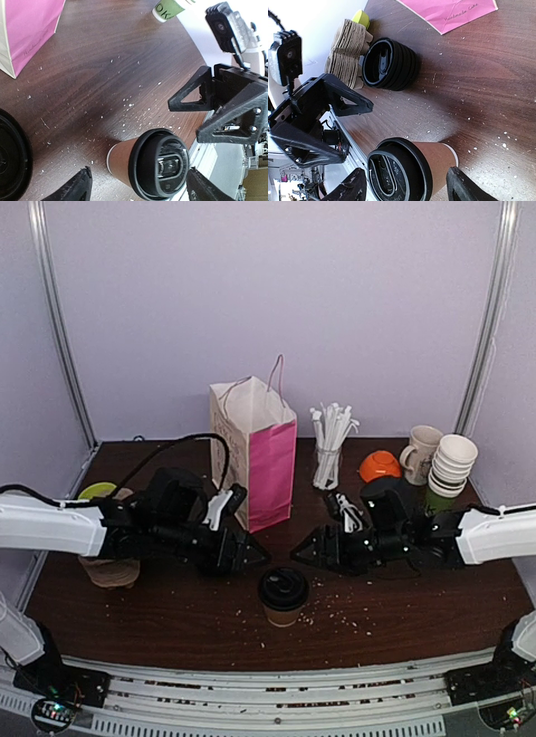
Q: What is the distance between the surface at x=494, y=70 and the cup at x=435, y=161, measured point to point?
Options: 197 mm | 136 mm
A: 136 mm
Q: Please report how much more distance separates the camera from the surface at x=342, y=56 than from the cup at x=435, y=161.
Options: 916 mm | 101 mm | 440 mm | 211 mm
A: 211 mm
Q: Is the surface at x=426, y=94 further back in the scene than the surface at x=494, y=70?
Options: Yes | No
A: Yes
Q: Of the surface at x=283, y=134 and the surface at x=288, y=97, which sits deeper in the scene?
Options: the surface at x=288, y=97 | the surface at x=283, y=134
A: the surface at x=288, y=97
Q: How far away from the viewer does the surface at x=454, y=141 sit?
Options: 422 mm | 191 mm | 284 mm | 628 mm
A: 191 mm
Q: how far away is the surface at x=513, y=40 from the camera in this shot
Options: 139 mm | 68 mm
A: 139 mm
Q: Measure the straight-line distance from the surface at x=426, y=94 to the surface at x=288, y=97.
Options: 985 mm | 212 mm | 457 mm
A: 212 mm
